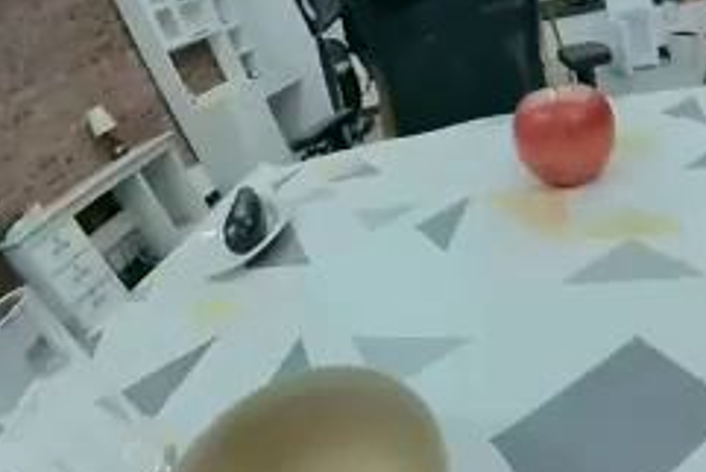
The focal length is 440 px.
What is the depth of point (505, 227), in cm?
31.8
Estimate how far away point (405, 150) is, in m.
0.526
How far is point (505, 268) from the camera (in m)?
0.281
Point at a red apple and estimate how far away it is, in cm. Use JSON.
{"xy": [563, 136], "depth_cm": 30.0}
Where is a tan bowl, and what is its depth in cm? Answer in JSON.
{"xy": [314, 450], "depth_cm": 17.8}
